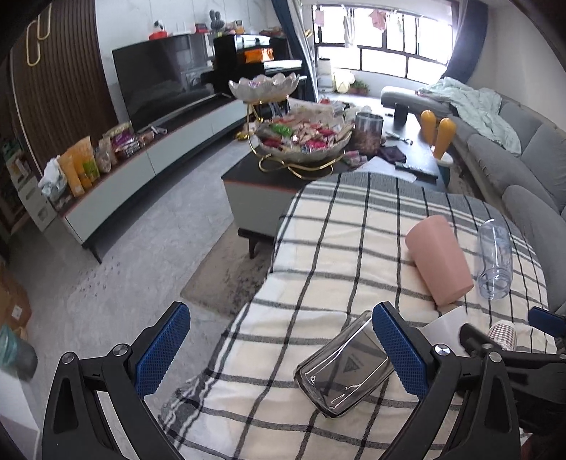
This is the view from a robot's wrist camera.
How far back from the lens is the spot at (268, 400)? Roughly 171 millimetres.
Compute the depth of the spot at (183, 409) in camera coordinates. Roughly 164 millimetres from the viewpoint.
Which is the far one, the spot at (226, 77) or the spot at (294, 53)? The spot at (294, 53), by depth.
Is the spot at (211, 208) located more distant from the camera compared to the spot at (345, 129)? yes
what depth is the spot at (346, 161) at Somewhere near 642 millimetres.
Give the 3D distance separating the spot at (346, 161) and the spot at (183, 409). It's about 697 millimetres.
